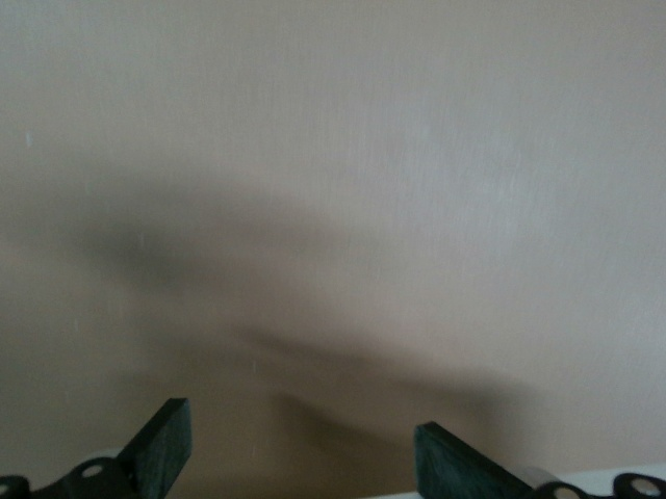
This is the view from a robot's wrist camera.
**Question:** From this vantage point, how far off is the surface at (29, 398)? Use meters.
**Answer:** 0.195

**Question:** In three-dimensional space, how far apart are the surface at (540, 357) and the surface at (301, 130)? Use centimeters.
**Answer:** 15.7

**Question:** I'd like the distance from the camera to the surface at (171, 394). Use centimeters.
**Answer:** 19.5

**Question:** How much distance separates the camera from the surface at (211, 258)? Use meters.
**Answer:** 0.185

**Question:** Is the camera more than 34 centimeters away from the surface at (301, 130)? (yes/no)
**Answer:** No.

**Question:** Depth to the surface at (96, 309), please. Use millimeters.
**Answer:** 188

